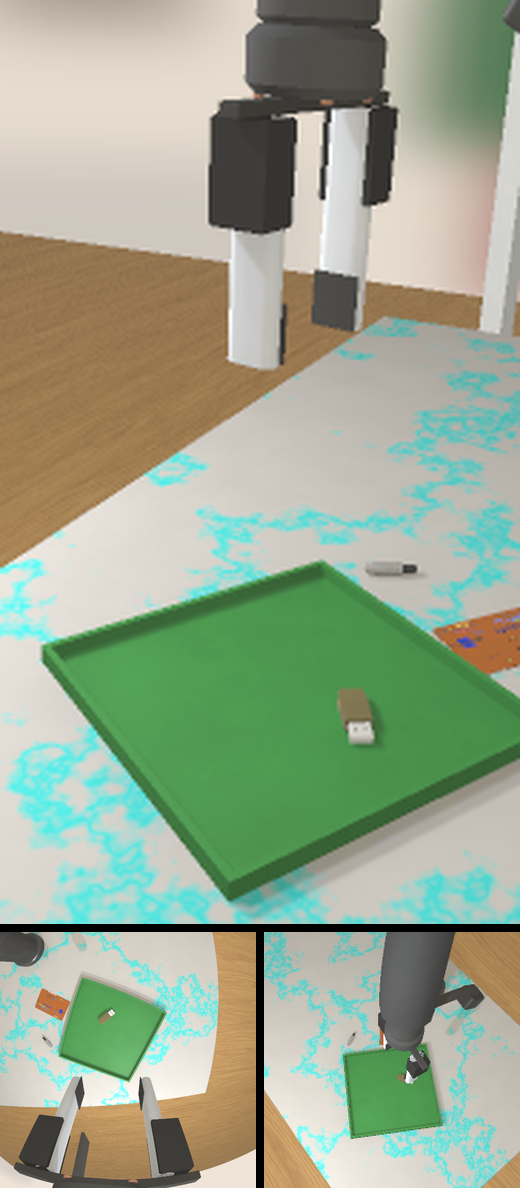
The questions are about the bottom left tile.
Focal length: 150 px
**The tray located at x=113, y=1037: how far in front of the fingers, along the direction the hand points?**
roughly 0.215 m

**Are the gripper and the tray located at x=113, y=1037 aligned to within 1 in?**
yes

